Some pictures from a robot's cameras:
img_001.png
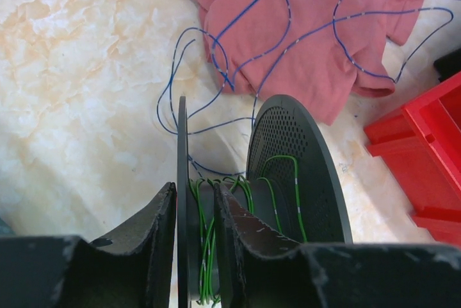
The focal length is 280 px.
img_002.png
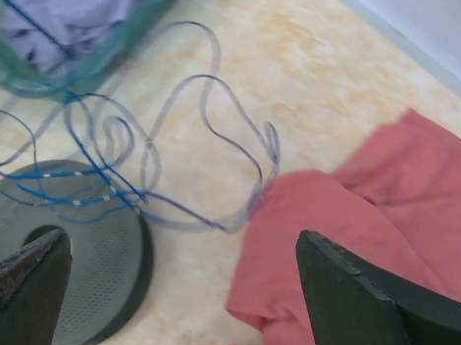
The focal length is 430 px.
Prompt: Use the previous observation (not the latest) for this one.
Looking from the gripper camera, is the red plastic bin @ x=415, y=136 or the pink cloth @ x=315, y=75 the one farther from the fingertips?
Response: the red plastic bin

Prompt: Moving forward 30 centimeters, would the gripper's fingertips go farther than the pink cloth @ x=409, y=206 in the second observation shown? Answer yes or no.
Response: yes

